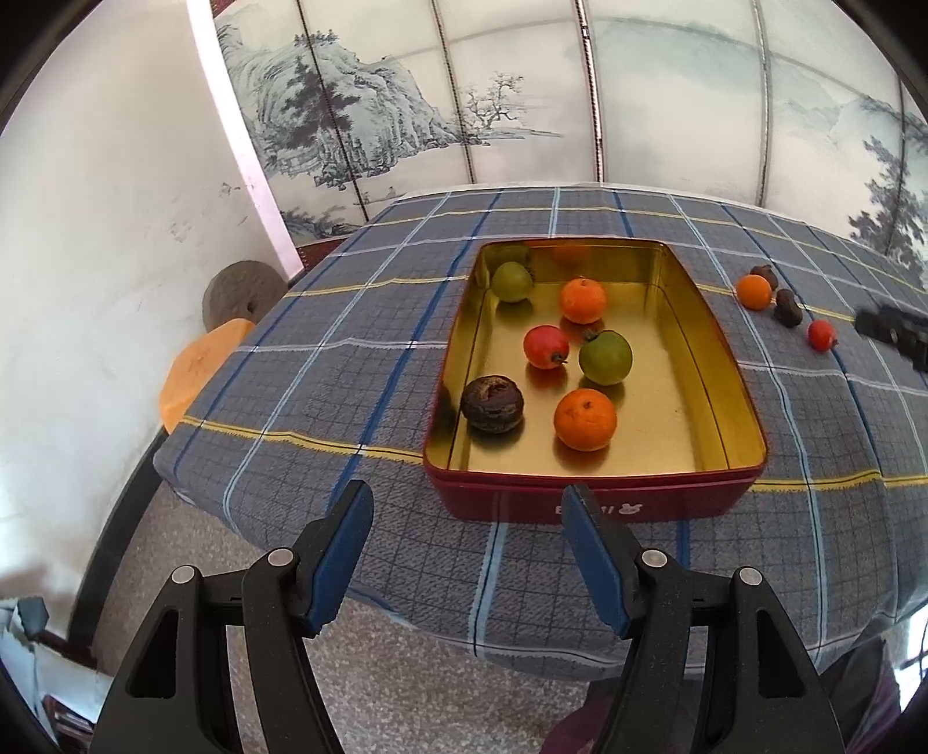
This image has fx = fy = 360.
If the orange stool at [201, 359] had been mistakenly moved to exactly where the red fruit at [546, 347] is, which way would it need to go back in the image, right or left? Left
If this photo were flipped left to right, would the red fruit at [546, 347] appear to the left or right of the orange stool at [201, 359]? Left
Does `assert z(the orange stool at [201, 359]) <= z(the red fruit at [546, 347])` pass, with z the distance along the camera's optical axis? No
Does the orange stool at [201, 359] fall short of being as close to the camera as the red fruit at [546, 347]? Yes
